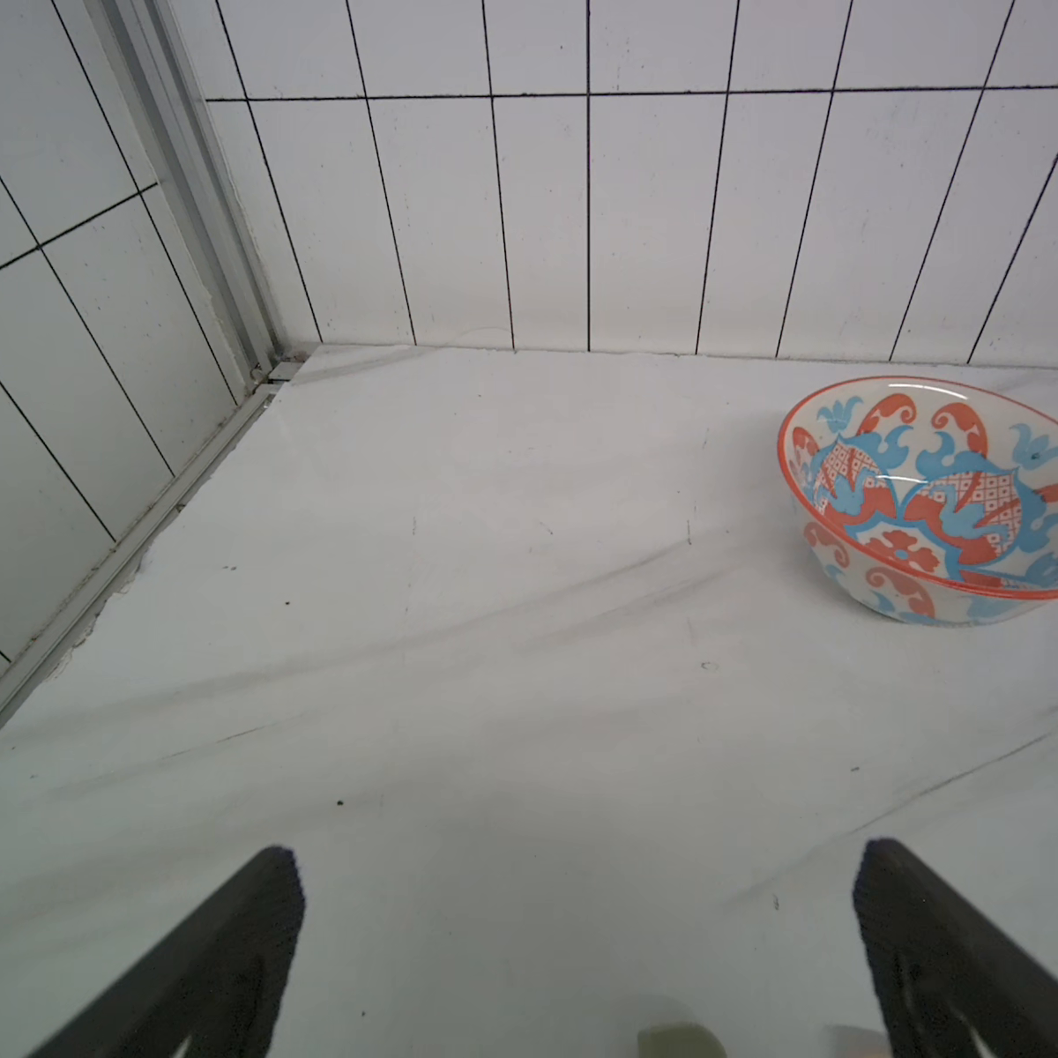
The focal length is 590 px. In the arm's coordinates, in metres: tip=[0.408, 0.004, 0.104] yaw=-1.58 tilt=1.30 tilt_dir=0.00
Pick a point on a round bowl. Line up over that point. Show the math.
Round bowl: pixel (975, 512)
Going straight down, the gripper lands at: (563, 1008)
Offset right in the picture ≈ 0.180 m
Offset up in the picture ≈ 0.159 m
Picture right, in the arm's axes = (cos(yaw), sin(yaw)) = (cos(-1.58), sin(-1.58)) = (-0.009, -1.000)
Picture up, in the arm's axes = (-sin(yaw), cos(yaw)) = (1.000, -0.009)
Move = offset right · picture right + offset up · picture up = 0.180 · (-0.009, -1.000) + 0.159 · (1.000, -0.009) = (0.157, -0.181) m
Target = tip + move = (0.408, 0.004) + (0.157, -0.181) = (0.565, -0.177) m
Distance to move = √(0.157² + (-0.181)²) = 0.240 m
Lined up before the move (within 0.02 m)? 0.240 ≥ 0.02, so no
